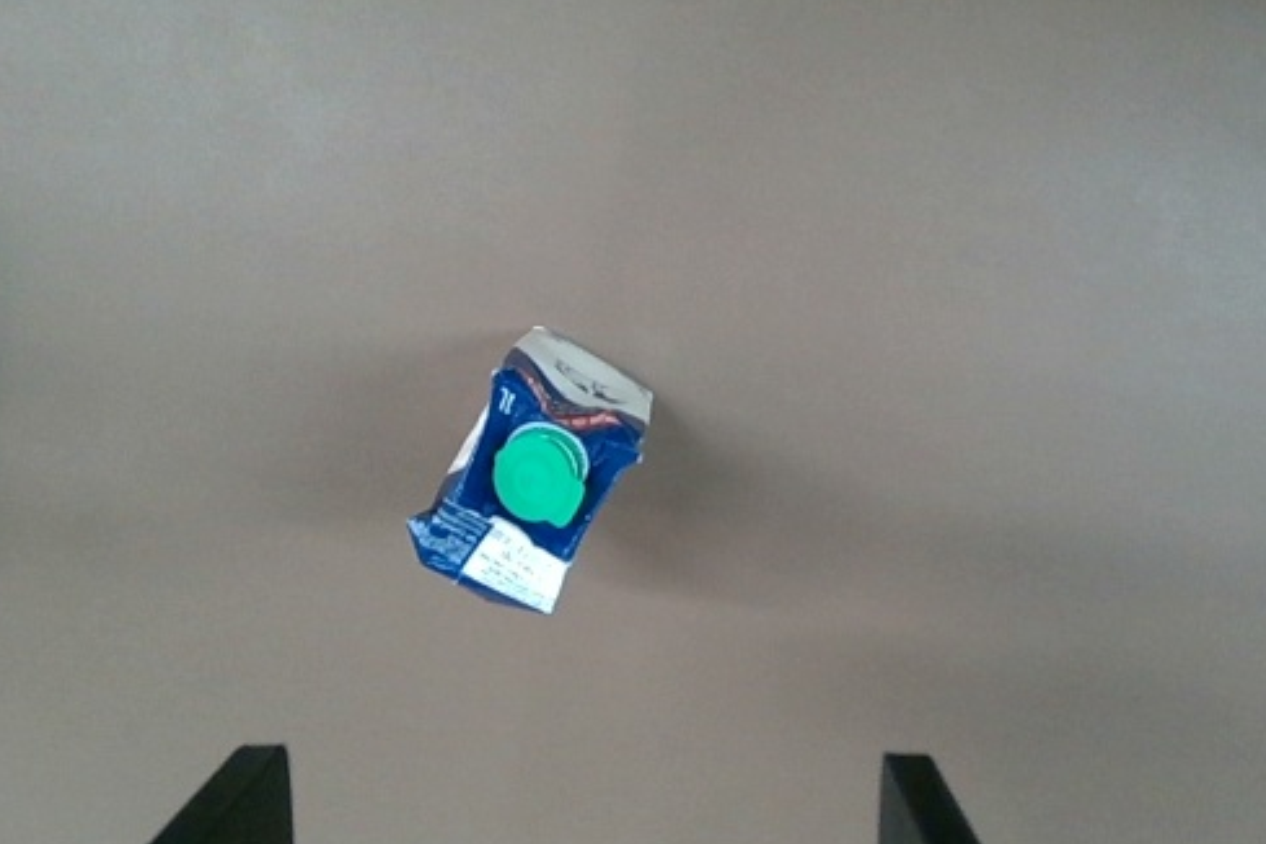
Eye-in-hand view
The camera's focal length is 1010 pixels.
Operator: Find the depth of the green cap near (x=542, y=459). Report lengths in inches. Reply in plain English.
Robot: Roughly 13.9 inches from the viewpoint.
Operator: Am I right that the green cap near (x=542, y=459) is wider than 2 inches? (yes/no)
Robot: No
